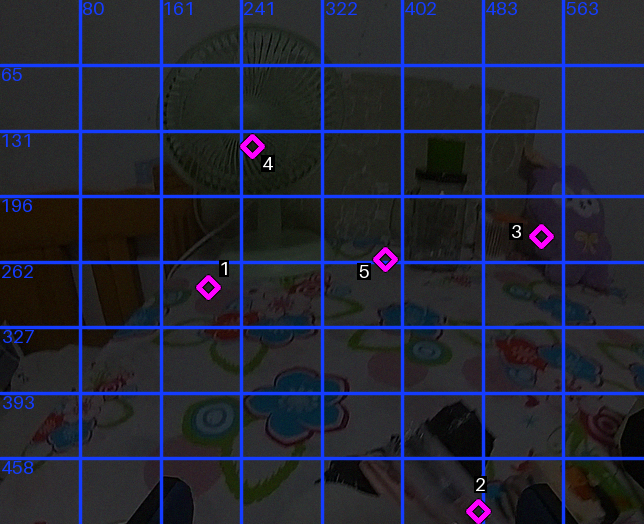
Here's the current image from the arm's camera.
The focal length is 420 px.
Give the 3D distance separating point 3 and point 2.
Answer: My estimate is 53.4 cm.
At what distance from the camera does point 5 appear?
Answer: Roughly 63.6 cm.
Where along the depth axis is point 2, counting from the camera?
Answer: I'd estimate 16.8 cm.
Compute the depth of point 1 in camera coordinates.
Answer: Around 53.6 cm.
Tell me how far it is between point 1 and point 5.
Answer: About 26.4 cm.
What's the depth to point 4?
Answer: 46.4 cm from the camera.
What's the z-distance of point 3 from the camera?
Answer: It's roughly 60.0 cm from the lens.
